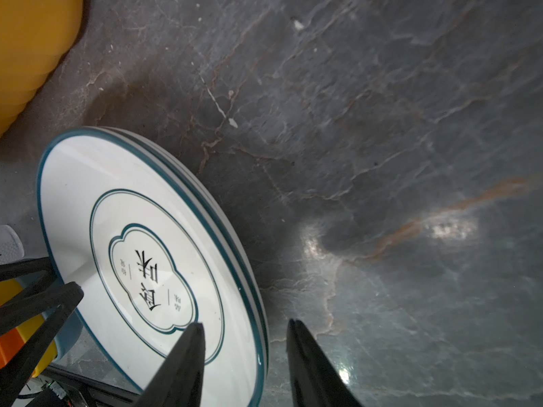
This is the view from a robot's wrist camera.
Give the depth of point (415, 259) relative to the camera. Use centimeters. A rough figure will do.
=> Approximately 11 cm.
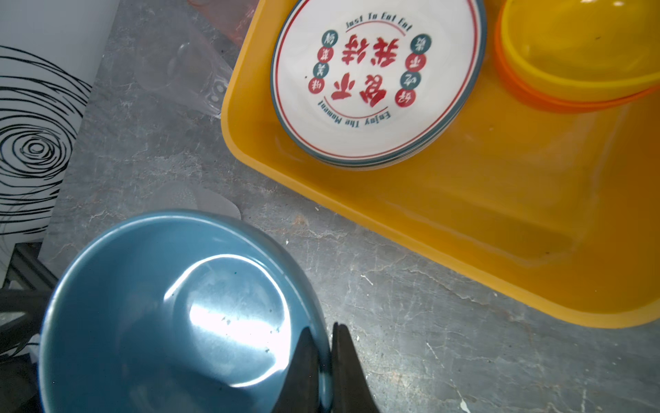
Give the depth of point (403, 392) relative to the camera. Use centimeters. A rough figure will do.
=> Approximately 23 cm.
